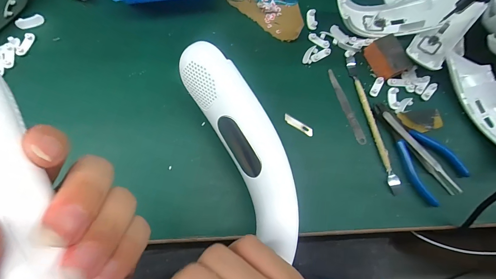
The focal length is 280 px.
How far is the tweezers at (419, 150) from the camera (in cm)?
30.5
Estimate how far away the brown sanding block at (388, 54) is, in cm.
32.6
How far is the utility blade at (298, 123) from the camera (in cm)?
31.3
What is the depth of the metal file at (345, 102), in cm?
32.2
